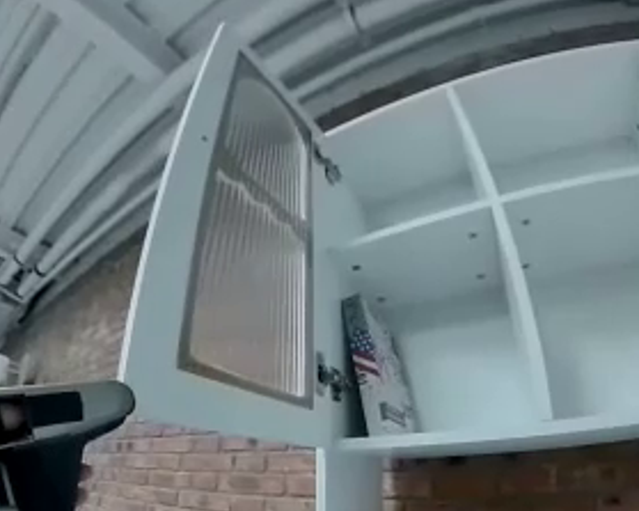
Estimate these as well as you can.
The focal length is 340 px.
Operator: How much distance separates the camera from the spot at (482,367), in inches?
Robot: About 22.6 inches.
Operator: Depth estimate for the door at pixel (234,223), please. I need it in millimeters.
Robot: Roughly 406 millimeters from the viewpoint.
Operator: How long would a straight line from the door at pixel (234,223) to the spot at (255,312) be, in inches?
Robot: I get 4.2 inches.
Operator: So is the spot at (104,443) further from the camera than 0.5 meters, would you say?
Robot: Yes.
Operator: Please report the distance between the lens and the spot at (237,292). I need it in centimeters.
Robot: Looks like 36.7 centimeters.
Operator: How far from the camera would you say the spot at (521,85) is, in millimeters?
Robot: Roughly 646 millimeters from the viewpoint.
